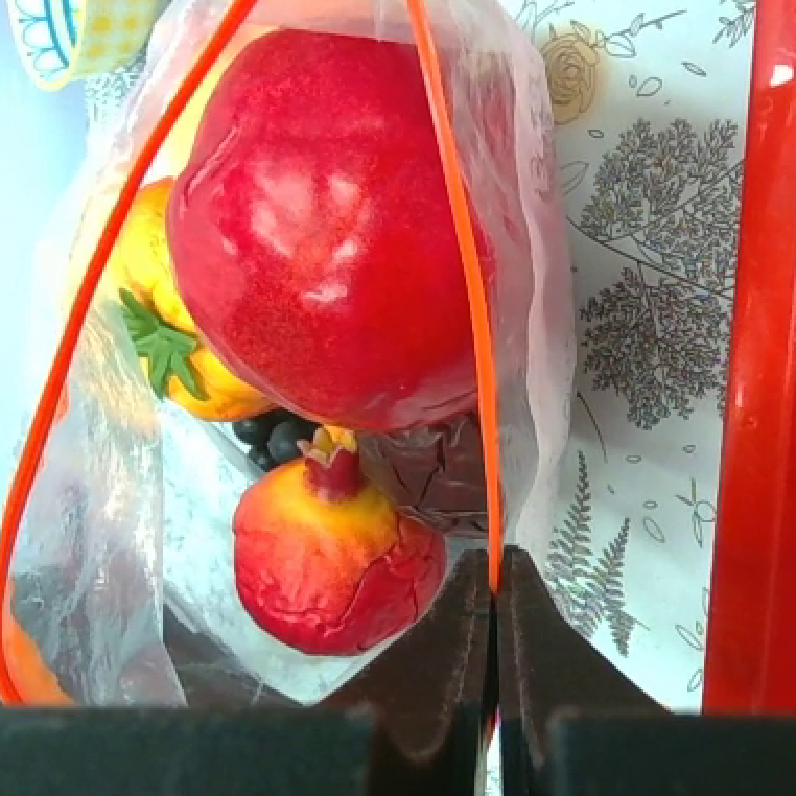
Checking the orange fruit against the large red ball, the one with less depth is the large red ball.
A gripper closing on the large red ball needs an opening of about 5.4 centimeters.
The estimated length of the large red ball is 7.7 centimeters.
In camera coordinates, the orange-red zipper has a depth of 15.3 centimeters.
